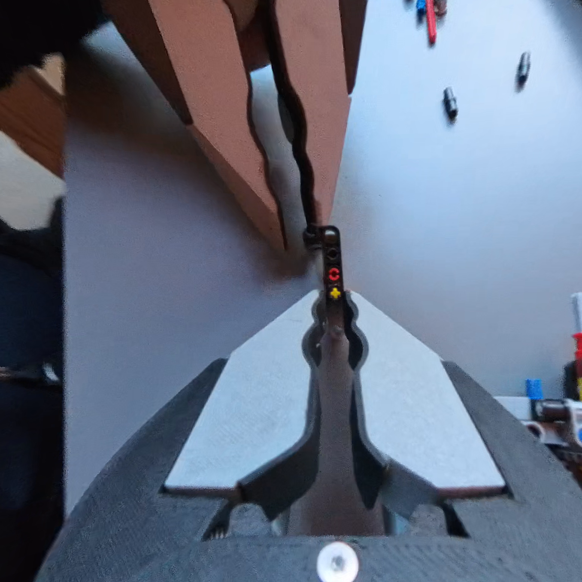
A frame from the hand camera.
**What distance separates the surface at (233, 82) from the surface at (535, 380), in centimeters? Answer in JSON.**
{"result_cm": 15.9}

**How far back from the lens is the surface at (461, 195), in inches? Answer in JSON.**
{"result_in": 6.6}

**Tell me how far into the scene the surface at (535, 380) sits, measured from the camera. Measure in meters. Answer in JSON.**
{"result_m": 0.119}

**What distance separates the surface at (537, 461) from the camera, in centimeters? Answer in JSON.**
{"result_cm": 5.9}

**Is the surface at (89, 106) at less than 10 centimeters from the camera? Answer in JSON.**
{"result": false}

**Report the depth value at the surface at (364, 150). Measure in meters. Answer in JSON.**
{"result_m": 0.195}

